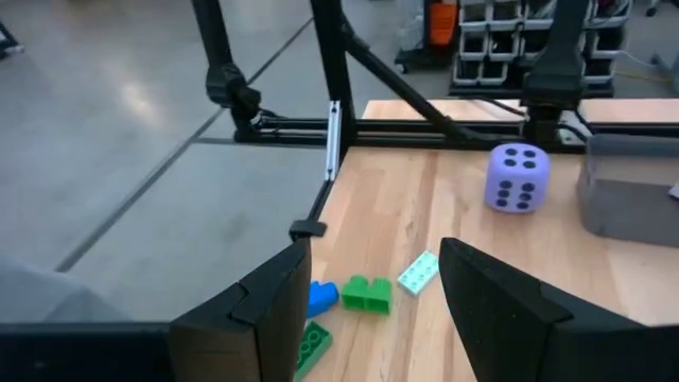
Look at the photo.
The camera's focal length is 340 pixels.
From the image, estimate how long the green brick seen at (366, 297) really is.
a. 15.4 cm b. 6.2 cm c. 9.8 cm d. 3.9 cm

b

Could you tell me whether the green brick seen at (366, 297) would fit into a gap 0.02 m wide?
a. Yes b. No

b

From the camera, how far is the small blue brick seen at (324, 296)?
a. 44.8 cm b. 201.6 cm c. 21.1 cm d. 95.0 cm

a

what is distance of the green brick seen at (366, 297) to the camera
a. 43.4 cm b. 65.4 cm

a

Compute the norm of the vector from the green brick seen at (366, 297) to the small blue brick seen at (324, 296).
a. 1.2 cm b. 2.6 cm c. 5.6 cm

c

